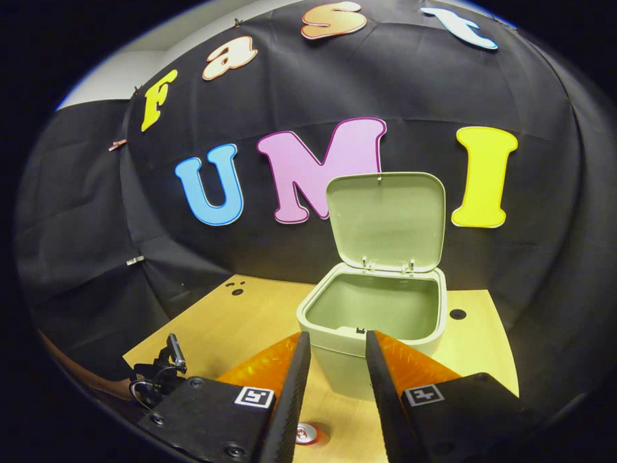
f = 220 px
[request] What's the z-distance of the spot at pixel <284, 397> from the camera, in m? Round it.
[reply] 0.07 m.
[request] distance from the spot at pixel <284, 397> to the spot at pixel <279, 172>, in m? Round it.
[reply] Approximately 0.59 m.
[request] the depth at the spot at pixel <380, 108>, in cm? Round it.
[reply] Around 41 cm.
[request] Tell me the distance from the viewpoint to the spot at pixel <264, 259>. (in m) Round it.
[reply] The camera is 0.84 m from the spot at pixel <264, 259>.
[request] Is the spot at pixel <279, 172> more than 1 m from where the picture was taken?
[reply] No.
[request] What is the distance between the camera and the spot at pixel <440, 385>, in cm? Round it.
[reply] About 5 cm from the camera.
